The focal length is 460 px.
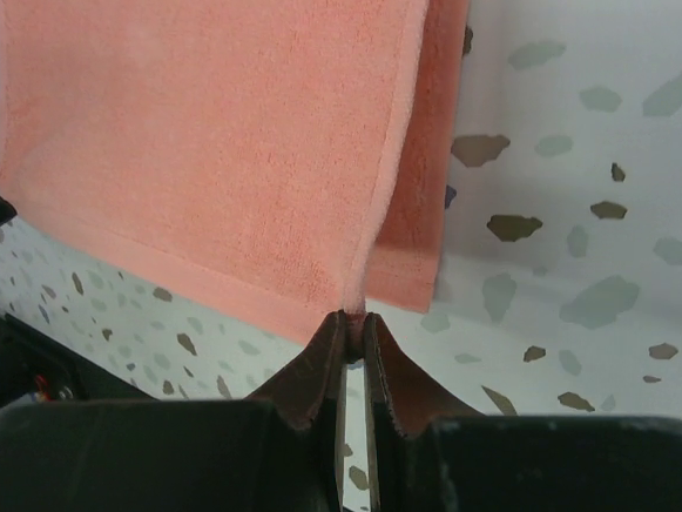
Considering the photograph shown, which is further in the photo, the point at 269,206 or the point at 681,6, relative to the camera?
the point at 269,206

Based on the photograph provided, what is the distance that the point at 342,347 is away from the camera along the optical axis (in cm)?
11.3

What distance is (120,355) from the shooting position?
0.393 metres

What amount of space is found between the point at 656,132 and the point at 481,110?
0.053m

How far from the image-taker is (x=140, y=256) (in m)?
0.247

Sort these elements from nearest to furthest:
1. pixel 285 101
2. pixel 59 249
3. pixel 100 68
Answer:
pixel 285 101, pixel 100 68, pixel 59 249

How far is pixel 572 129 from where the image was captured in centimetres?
14.3

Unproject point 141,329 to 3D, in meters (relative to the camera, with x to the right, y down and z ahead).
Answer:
(-0.151, 0.056, 0.354)

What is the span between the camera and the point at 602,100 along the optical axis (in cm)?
13.5

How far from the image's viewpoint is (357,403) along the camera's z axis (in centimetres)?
25.1

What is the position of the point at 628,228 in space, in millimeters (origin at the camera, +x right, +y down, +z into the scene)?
(93, -9, 144)

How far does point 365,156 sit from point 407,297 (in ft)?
0.217

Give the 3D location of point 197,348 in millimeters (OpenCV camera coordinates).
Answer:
(-98, 63, 319)

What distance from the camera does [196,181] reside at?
0.215 metres

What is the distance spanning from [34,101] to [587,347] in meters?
0.295

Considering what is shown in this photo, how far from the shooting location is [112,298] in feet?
1.183

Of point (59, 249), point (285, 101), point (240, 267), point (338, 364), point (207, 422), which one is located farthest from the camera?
point (59, 249)

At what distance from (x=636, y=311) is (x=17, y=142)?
0.305 metres

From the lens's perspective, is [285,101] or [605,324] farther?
[285,101]

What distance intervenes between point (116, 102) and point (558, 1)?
20.2 centimetres

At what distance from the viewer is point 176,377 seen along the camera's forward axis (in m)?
0.353

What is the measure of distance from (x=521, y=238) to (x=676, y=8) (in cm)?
7.9

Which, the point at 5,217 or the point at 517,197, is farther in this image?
the point at 5,217
